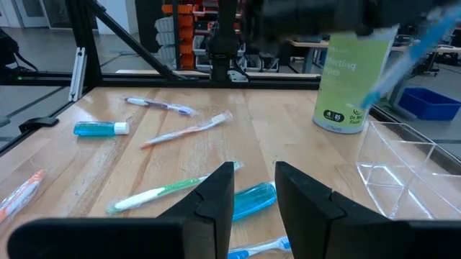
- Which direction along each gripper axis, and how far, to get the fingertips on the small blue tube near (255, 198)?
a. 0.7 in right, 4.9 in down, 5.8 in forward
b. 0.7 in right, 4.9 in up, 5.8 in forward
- a
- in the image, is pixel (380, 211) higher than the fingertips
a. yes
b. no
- b
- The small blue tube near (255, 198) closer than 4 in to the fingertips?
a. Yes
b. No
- b
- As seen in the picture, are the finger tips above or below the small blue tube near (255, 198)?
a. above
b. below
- a
